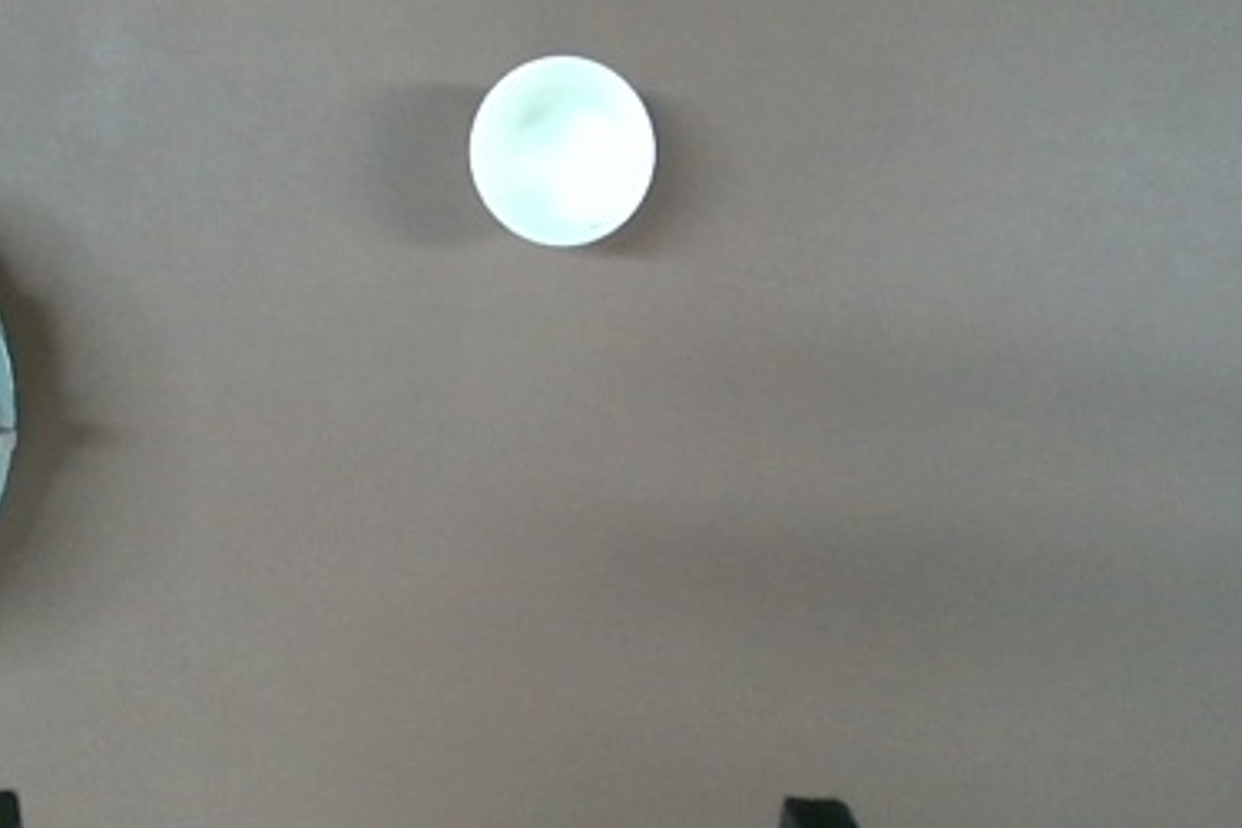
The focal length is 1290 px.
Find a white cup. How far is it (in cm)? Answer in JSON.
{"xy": [561, 137], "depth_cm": 55.5}
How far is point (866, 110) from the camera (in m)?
0.611
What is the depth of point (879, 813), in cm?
64.9
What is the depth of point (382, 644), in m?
0.643
